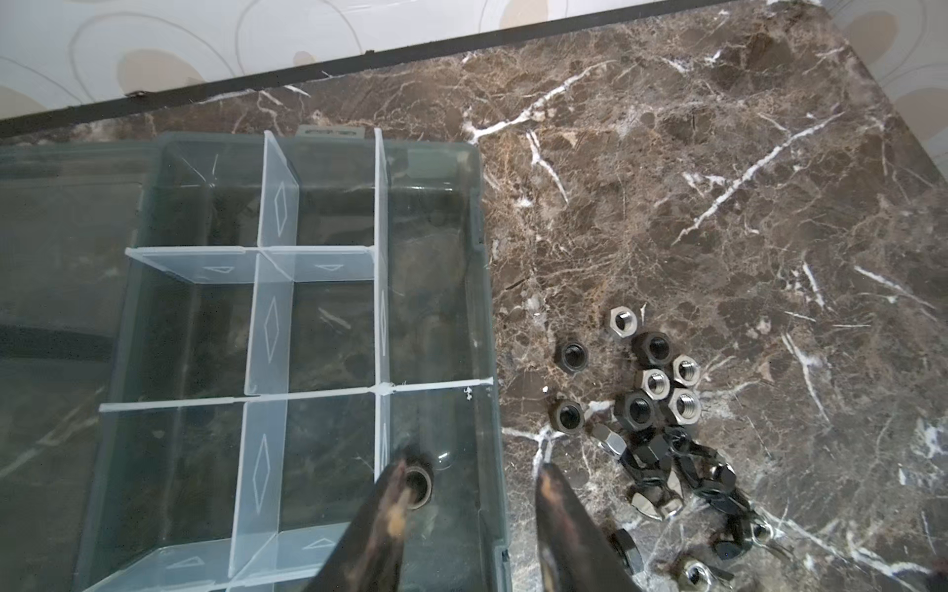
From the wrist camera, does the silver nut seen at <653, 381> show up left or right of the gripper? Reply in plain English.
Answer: Measured against the claw, the silver nut seen at <653, 381> lies right.
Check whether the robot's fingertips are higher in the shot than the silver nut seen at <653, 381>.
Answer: Nope.
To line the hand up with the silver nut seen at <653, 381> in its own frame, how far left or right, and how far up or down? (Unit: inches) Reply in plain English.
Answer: To center the silver nut seen at <653, 381> on the tool axis, the gripper moves 5.5 inches right and 3.3 inches down.
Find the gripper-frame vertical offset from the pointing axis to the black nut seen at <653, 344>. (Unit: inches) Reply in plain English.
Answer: The up/down offset of the black nut seen at <653, 344> from the tool axis, in gripper coordinates, is 2.4 inches down.
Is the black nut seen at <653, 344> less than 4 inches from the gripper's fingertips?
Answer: nope
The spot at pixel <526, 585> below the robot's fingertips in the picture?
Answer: Yep.
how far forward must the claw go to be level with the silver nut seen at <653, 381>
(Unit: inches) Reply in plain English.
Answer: Depth-wise, along the approach, the silver nut seen at <653, 381> lies in front of the fingers by 5.4 inches.
